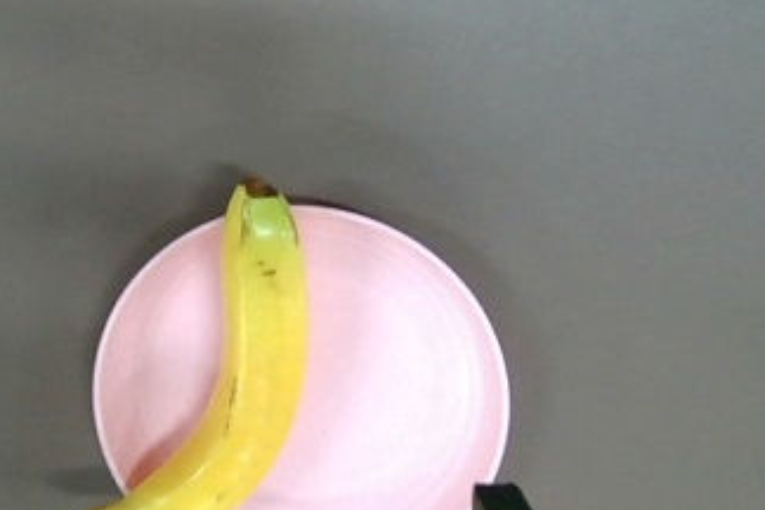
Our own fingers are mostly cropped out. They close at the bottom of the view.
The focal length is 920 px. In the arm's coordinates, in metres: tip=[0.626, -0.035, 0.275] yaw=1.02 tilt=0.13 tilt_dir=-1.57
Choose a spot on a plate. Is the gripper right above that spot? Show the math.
Plate: at (402, 426)
Spot straight below the gripper: (291, 211)
Error right in the picture ~ 0.051 m
Error up in the picture ~ -0.117 m
Picture right, in the arm's axes = (cos(yaw), sin(yaw)) = (cos(1.02), sin(1.02)) = (0.523, 0.852)
Picture up, in the arm's axes = (-sin(yaw), cos(yaw)) = (-0.852, 0.523)
Move = error right * picture right + error up * picture up = 0.051 * (0.523, 0.852) + (-0.117) * (-0.852, 0.523) = (0.126, -0.018) m
Goal = tip + move = (0.626, -0.035) + (0.126, -0.018) = (0.752, -0.053) m
Length of the move = sqrt(0.126**2 + (-0.018)**2) = 0.127 m
Lined up (within 0.02 m)? 0.127 >= 0.02, so no
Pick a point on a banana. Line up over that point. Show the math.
Banana: at (234, 447)
Spot straight below the gripper: (291, 211)
Error right in the picture ~ -0.027 m
Error up in the picture ~ -0.111 m
Picture right, in the arm's axes = (cos(yaw), sin(yaw)) = (cos(1.02), sin(1.02)) = (0.523, 0.852)
Picture up, in the arm's axes = (-sin(yaw), cos(yaw)) = (-0.852, 0.523)
Move = error right * picture right + error up * picture up = -0.027 * (0.523, 0.852) + (-0.111) * (-0.852, 0.523) = (0.080, -0.081) m
Goal = tip + move = (0.626, -0.035) + (0.080, -0.081) = (0.706, -0.116) m
Length of the move = sqrt(0.080**2 + (-0.081)**2) = 0.114 m
Lined up to begin with (within 0.02 m)? 0.114 >= 0.02, so no
